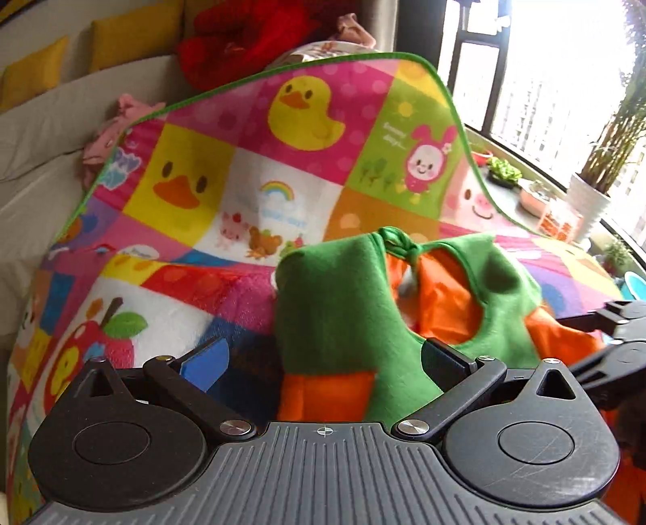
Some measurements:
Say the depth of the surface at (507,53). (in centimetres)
173.9 centimeters
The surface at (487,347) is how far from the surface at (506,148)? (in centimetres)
262.3 centimeters
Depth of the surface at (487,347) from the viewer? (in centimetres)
19.0 centimeters
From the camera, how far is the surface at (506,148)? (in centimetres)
209.9 centimeters
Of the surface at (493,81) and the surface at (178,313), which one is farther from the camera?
The surface at (493,81)
